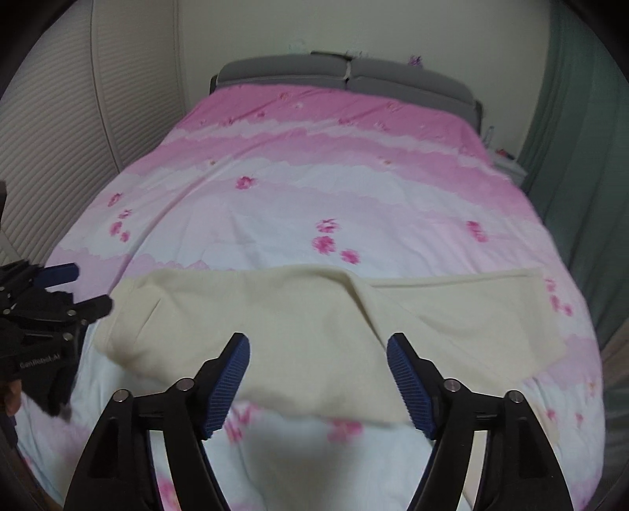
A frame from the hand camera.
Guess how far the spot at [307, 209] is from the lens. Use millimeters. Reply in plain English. In camera coordinates, the spot at [307, 209] has a depth of 503 millimeters.
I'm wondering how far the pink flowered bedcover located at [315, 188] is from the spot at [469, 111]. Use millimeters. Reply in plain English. The distance from the spot at [469, 111] to the pink flowered bedcover located at [315, 188] is 1444 millimeters.
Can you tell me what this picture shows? A robot's black gripper fingers reach toward a cream-coloured garment laid out on a bed with a pink and white floral cover, with a grey headboard behind and a greenish curtain to the right.
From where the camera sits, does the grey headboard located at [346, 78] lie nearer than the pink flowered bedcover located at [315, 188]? No
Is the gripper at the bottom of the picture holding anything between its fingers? It doesn't appear to be holding anything.
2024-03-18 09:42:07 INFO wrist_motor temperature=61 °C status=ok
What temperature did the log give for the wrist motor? 61 °C
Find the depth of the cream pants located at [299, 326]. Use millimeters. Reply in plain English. The z-distance from the camera to the cream pants located at [299, 326] is 338 millimeters.
